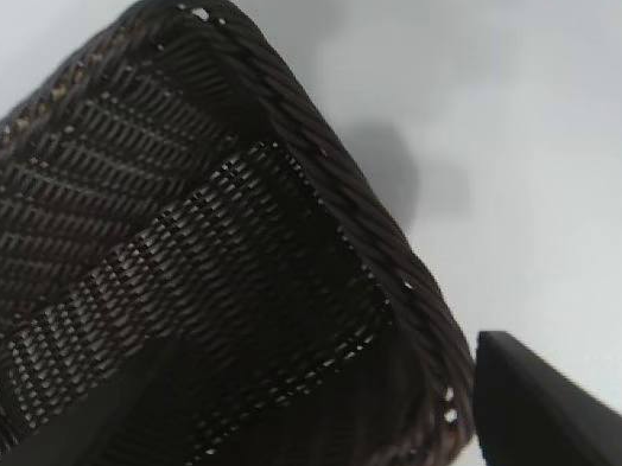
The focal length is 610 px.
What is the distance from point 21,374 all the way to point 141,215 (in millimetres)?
127

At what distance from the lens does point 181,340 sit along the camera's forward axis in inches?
14.08

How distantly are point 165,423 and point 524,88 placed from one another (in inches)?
10.52

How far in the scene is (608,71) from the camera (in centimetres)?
30.6

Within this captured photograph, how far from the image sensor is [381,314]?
321 mm

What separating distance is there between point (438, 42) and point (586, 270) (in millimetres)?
145

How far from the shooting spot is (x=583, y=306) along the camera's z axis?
300 mm

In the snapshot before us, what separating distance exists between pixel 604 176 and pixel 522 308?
77 millimetres

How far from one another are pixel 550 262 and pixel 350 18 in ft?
0.579

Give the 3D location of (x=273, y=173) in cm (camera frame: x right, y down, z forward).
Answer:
(-2.1, -3.4, 34.9)

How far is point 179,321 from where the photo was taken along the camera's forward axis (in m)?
0.359

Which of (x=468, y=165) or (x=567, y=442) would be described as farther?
(x=468, y=165)

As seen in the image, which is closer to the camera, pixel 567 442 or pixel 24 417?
pixel 567 442

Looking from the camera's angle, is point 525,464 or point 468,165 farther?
point 468,165

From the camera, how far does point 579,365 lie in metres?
0.298

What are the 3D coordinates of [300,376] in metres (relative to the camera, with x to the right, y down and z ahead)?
(-0.005, 0.078, 0.332)

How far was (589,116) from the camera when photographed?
0.307 m

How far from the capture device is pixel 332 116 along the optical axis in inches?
13.73

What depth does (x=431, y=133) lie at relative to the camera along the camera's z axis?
331 mm

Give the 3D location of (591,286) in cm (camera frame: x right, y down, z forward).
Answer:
(13.8, 2.6, 30.0)

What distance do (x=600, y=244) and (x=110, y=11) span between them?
1.083ft
